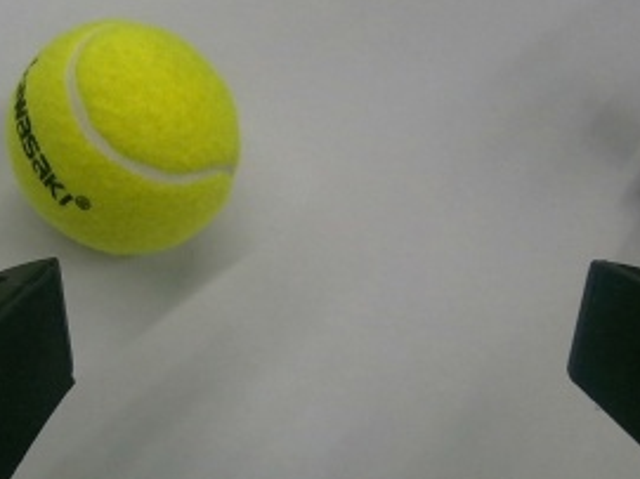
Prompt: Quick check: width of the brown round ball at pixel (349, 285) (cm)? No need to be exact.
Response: No brown round ball in this image

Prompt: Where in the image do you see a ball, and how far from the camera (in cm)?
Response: (123, 133), 12 centimeters

